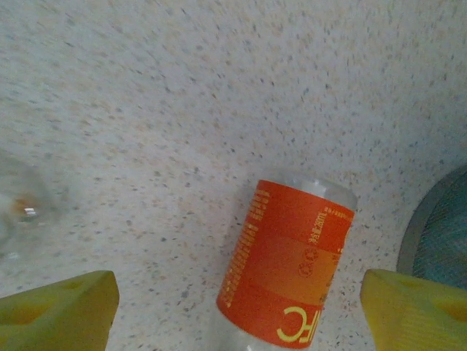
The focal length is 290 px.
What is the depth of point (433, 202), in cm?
20.8
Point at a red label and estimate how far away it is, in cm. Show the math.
Position in the image: (281, 270)
Edge pixels: (258, 337), (308, 193)
Apparent size = √((308 − 258)² + (337 − 193)²) = 152 px
True size ≈ 7.4 cm
Distance = focal length × true size ÷ apparent size = 290 × 7.4 ÷ 152 = 14.1 cm
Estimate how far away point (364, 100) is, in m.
0.22
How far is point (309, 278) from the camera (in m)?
0.14
